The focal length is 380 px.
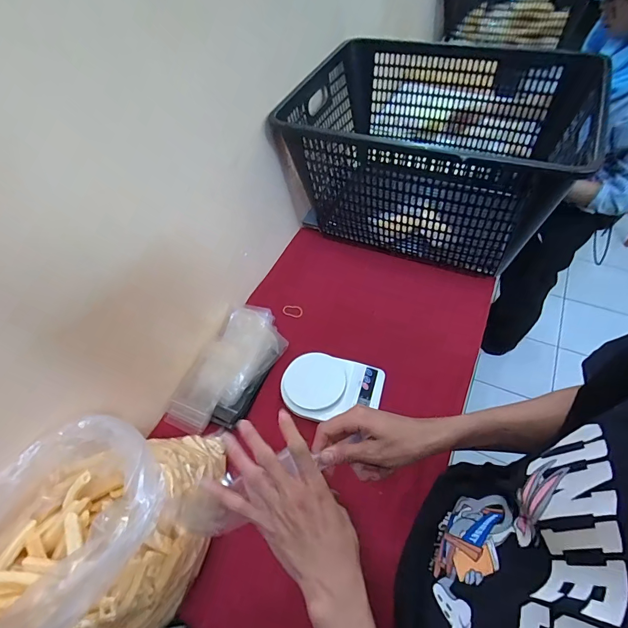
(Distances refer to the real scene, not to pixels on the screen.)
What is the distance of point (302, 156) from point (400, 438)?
0.58 meters

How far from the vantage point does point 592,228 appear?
110.1 centimetres

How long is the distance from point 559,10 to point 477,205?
4.347 feet

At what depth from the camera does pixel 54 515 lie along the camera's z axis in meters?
0.49

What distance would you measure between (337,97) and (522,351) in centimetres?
134.4

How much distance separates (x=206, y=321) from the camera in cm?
72.3

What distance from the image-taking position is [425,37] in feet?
5.01

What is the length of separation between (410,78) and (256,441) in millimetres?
936

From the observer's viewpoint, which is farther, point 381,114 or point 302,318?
point 381,114

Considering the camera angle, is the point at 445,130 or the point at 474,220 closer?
the point at 474,220

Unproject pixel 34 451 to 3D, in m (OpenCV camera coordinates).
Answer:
(-0.345, 0.170, 0.466)

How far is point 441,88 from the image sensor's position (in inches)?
36.37

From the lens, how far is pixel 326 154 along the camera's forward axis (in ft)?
2.40

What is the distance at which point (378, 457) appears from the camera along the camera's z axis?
417mm

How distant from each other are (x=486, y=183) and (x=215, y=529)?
0.64m

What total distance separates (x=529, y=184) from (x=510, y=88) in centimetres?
39.4

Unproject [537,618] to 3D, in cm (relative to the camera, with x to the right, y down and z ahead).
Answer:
(16.1, 22.0, 27.2)

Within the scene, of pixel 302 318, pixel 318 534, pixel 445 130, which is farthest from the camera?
pixel 445 130

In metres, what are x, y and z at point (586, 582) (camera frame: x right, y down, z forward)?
(0.183, 0.181, 0.253)

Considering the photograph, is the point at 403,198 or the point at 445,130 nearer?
the point at 403,198

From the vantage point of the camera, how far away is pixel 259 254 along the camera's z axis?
0.88 m

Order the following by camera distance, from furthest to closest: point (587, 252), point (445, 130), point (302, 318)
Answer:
1. point (587, 252)
2. point (445, 130)
3. point (302, 318)

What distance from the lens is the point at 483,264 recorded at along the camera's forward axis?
791 mm
